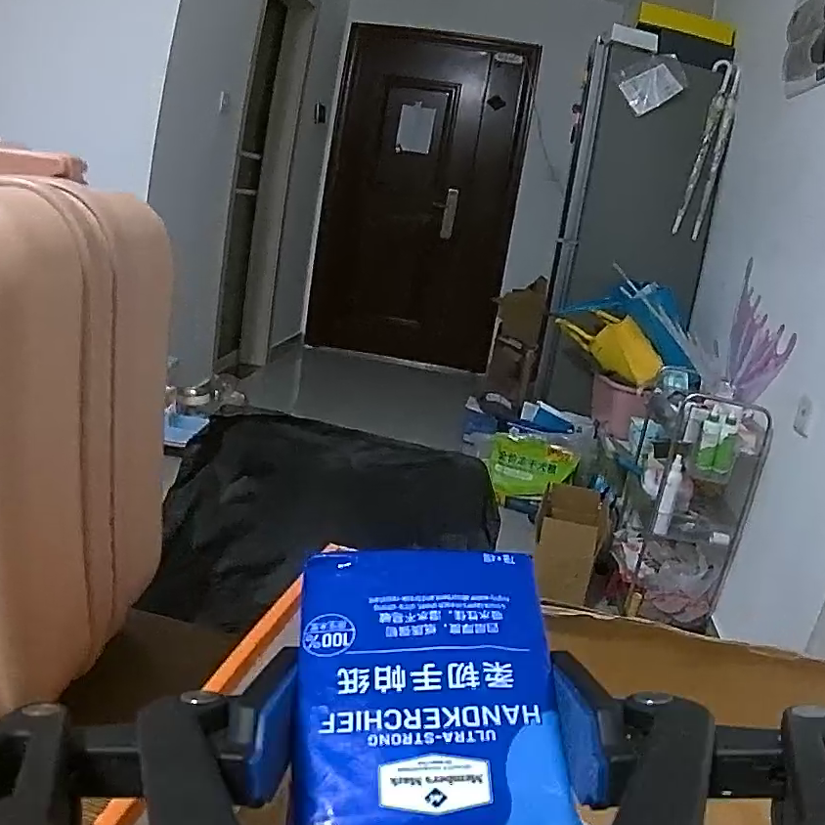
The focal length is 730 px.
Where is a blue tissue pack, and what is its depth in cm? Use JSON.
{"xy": [424, 731], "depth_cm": 12.8}
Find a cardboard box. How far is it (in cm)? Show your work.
Position in the image: (571, 519)
Edge pixels: (537, 539), (600, 550)
Span in the image = √((600 - 537)² + (550 - 539)²) = 64 px
Actual span ≈ 17.8 cm
Distance = focal length × actual span / span in the image = 730 × 17.8 / 64 = 203.0 cm
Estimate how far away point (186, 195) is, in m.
2.596
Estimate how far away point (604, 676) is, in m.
0.369
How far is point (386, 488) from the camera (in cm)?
106.7
